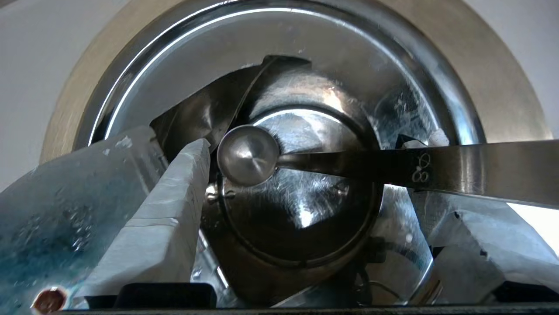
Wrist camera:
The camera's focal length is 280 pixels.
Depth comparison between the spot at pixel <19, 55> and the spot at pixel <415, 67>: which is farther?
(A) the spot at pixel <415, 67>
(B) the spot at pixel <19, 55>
B
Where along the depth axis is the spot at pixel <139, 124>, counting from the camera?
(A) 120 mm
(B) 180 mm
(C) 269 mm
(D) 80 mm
B
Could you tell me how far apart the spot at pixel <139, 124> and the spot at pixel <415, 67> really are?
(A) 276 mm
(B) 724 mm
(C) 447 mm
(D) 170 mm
D
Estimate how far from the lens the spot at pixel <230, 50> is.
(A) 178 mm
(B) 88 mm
A
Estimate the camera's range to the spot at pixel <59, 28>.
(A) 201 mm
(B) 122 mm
A
